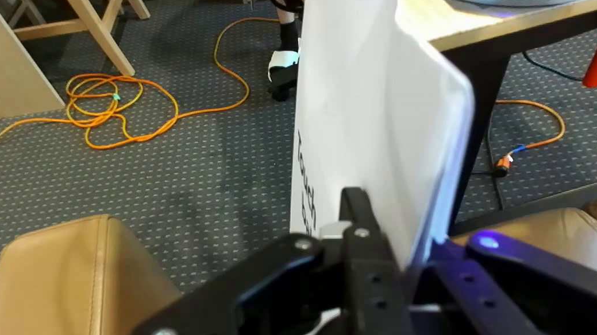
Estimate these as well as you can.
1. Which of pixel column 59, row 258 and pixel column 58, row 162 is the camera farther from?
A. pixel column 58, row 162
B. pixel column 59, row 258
A. pixel column 58, row 162
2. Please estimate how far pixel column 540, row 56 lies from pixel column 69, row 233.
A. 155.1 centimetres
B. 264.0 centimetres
A. 155.1 centimetres
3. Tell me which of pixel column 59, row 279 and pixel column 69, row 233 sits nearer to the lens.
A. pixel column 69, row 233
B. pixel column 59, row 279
B. pixel column 59, row 279
